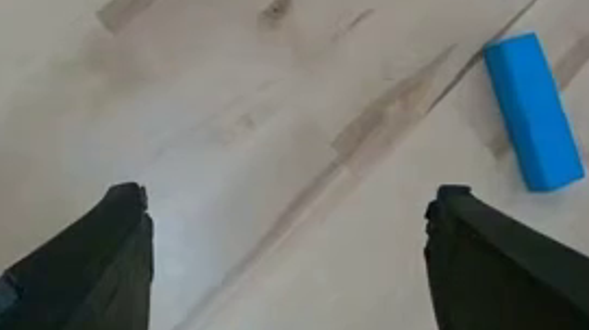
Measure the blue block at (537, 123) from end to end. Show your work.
Physical span ≈ 7.5 cm
Edge pixels: (509, 40), (559, 188)
Span in pixels = √((559 − 509)² + (188 − 40)²) = 156 px
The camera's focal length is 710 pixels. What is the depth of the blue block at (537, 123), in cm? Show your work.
Distance from the camera = focal length × physical span ÷ span in pixels = 710 × 7.5 ÷ 156 = 34.1 cm
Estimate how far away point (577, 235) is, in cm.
35.3
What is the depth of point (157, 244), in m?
0.285
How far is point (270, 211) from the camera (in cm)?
30.2
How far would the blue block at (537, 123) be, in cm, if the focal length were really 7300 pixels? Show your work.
Distance from the camera = focal length × physical span ÷ span in pixels = 7300 × 7.5 ÷ 156 = 351.0 cm
